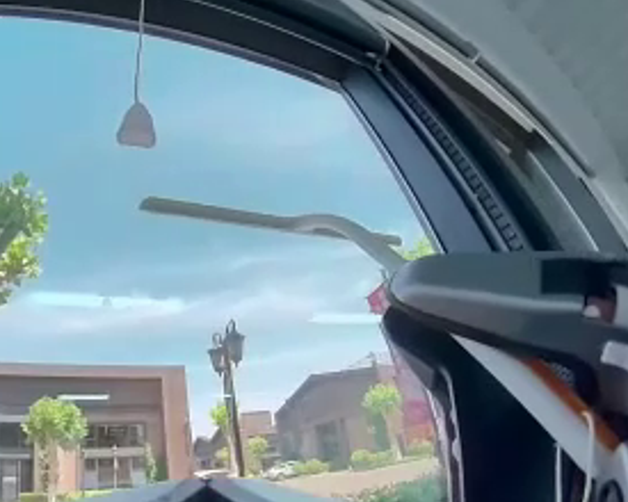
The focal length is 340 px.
**Question:** Depth estimate for the surface at (448, 222), please.
**Answer:** I'd estimate 0.465 m.

**Question:** Distance, the surface at (492, 420) to the surface at (430, 78)?
**Answer:** 0.576 m or so.

**Question:** Do you think the surface at (494, 263) or the surface at (482, 188) is closer to the camera?
**Answer:** The nearer one is the surface at (494, 263).

**Question:** From where this photo was taken, how far away is the surface at (492, 420)?
**Answer:** 0.119 m, roughly.

